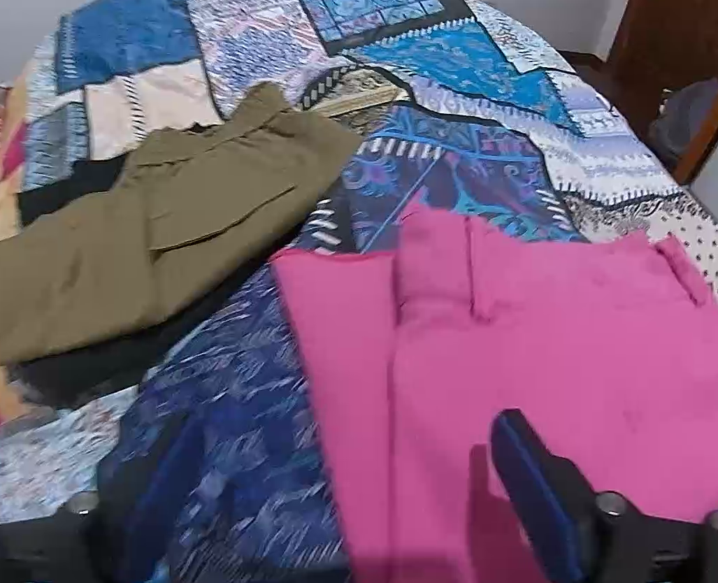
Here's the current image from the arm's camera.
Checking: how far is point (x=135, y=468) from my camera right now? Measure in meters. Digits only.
0.08
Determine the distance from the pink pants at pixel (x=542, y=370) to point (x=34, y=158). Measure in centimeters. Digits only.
51
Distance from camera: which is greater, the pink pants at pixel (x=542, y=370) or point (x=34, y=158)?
point (x=34, y=158)
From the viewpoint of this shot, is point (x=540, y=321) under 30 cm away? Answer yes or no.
Yes
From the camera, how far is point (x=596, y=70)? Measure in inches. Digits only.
76
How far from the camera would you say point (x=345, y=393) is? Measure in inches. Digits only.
6
